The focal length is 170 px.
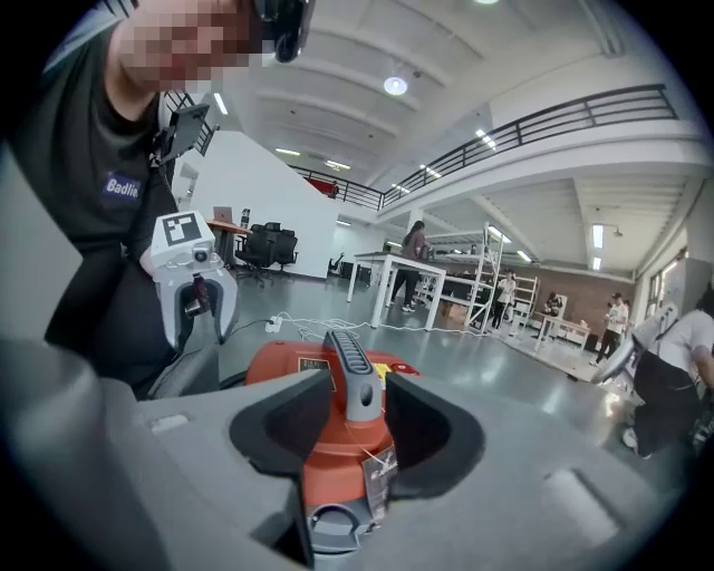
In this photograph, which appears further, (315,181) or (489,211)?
(315,181)

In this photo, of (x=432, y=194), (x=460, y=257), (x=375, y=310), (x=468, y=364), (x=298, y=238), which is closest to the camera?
(x=468, y=364)

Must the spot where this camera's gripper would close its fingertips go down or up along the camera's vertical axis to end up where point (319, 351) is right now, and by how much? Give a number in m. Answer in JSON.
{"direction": "down", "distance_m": 0.042}

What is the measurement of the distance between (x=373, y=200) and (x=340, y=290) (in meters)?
4.021

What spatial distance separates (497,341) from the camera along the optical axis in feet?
5.298

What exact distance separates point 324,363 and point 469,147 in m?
4.115

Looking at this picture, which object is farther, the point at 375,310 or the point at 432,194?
the point at 432,194

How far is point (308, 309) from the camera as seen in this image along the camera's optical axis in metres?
1.655

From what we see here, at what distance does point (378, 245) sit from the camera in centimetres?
652.5

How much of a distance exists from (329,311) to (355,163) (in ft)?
23.578

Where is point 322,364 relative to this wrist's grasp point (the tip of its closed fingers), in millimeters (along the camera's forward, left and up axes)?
(91, 40, -49)

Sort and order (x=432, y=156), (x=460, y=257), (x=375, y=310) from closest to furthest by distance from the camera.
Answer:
(x=375, y=310)
(x=460, y=257)
(x=432, y=156)

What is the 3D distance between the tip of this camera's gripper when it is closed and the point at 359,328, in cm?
132.1

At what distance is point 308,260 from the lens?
3.856 meters

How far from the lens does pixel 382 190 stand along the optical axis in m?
7.554

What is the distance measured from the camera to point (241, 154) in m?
2.719

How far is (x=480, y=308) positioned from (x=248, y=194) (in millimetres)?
5054

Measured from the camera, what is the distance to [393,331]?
57.95 inches

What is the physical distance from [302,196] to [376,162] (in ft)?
14.380

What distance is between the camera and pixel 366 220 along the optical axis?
5.351 meters

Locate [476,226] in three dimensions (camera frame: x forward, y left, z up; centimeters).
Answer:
(387.4, -315.3, 153.7)

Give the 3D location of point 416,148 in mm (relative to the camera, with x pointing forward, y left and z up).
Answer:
(4041, -1671, 4004)

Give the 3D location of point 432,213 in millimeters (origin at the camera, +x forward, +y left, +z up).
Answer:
(4025, -1894, 1848)

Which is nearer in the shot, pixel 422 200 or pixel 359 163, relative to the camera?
pixel 422 200

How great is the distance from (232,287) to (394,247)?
6.919 meters

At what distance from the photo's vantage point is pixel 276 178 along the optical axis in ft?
10.563

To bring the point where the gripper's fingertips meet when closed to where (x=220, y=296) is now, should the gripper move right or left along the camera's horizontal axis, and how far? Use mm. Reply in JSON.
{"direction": "left", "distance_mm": 174}
